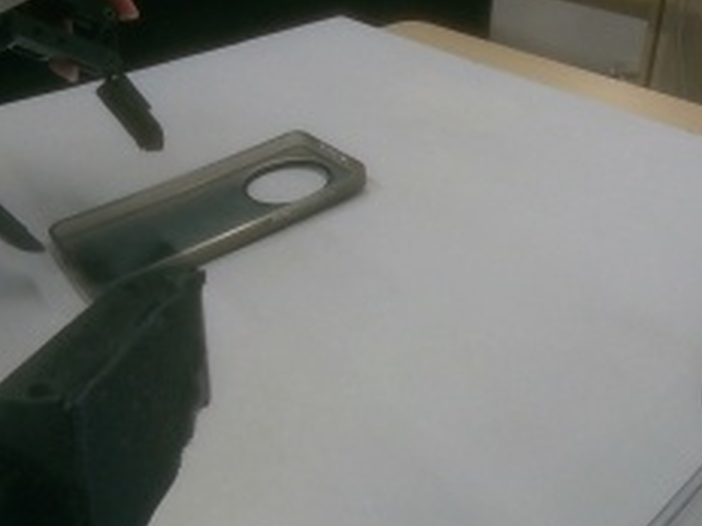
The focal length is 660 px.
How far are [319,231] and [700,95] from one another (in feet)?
6.357

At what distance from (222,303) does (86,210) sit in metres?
0.127

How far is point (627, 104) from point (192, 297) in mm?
505

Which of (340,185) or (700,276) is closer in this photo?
(700,276)

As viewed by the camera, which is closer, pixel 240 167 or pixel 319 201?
pixel 319 201

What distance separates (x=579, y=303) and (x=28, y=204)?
314 mm

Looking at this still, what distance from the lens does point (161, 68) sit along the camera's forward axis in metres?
0.567

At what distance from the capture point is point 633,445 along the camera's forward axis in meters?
0.227

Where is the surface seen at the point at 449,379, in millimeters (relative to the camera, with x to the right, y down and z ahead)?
(40, 46, 261)

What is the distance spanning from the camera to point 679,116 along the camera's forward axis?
0.490 metres

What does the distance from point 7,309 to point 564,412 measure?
253 mm

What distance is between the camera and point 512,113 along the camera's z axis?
0.463 metres

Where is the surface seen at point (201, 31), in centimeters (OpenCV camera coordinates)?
(-26.8, -41.9, 120.5)

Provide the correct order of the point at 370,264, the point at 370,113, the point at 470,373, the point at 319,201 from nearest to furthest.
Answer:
the point at 470,373 < the point at 370,264 < the point at 319,201 < the point at 370,113

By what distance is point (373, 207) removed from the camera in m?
0.374

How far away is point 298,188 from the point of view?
0.394 m

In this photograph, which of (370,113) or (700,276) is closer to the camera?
(700,276)

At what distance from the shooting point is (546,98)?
18.94 inches

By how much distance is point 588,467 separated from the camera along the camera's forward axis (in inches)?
8.73

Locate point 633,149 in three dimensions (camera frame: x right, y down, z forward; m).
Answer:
(0.183, -0.073, 0.411)

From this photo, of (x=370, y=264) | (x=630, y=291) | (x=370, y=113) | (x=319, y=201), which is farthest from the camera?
(x=370, y=113)

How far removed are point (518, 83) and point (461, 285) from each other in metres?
0.259

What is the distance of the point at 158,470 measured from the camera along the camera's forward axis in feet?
0.269
